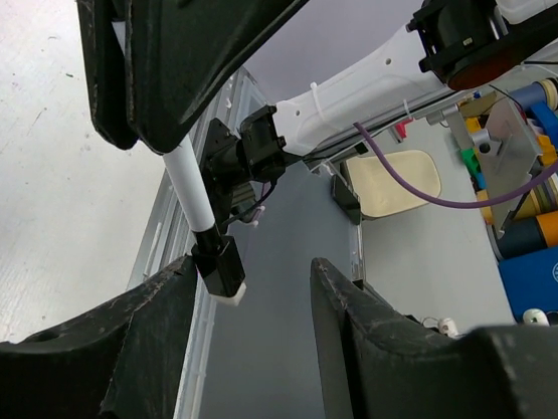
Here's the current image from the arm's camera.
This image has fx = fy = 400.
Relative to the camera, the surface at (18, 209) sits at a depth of 35 cm.
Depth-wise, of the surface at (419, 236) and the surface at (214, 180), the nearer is the surface at (214, 180).
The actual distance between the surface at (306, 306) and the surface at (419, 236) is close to 202 cm.
